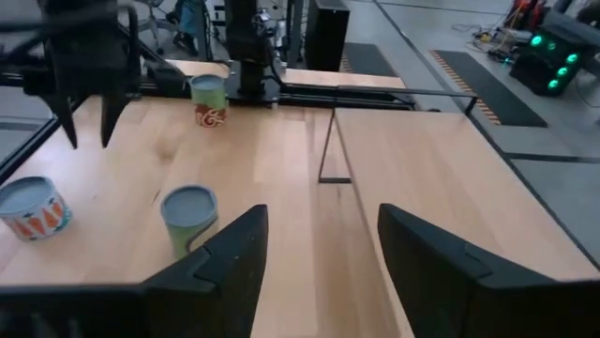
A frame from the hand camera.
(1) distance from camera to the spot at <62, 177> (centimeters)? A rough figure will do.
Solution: Around 48 cm.
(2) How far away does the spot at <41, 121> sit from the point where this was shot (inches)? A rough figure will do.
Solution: That's 23 in.
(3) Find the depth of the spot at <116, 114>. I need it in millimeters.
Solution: The depth is 321 mm.
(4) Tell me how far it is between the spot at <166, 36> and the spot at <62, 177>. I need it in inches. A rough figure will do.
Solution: approx 114 in
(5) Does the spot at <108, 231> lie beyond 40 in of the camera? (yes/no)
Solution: no
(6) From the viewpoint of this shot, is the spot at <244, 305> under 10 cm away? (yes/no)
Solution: yes
